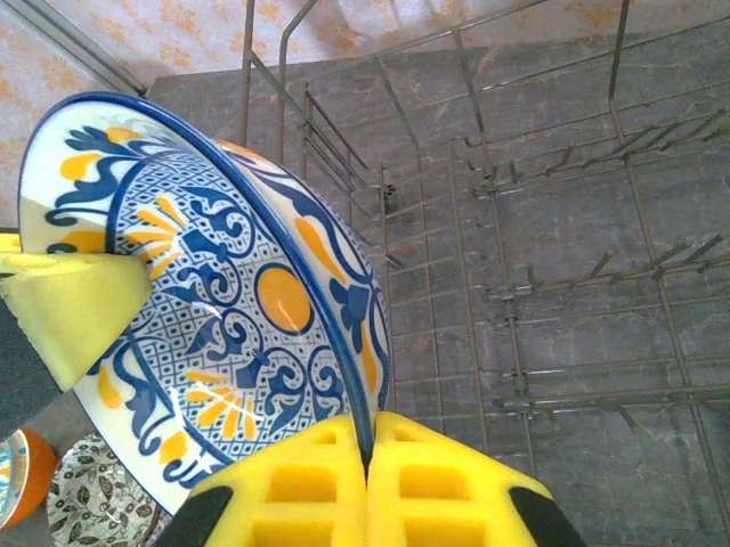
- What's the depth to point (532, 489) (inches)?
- 2.5 in.
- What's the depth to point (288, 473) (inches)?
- 2.8 in.
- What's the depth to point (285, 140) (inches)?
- 22.4 in.
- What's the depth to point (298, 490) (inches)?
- 2.8 in.
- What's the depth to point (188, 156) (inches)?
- 4.5 in.
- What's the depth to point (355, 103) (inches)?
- 21.3 in.
